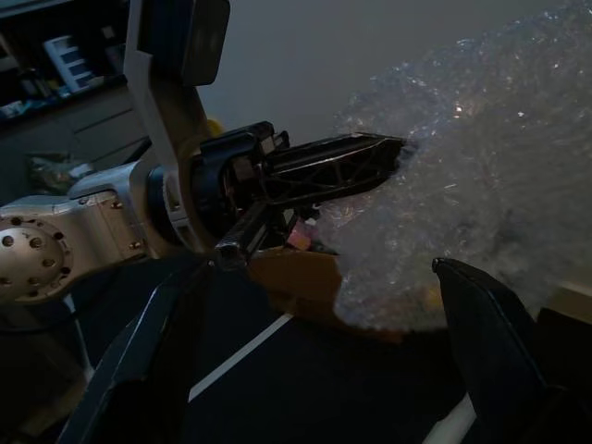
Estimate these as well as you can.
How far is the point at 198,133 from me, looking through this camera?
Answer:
It's 16.9 centimeters away.
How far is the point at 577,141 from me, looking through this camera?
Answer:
It's 13.0 centimeters away.
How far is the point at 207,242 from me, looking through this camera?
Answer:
It's 16.9 centimeters away.
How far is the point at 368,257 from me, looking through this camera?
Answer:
It's 15.7 centimeters away.
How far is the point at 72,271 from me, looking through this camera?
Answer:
It's 19.6 centimeters away.
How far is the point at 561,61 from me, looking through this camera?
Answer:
It's 12.9 centimeters away.
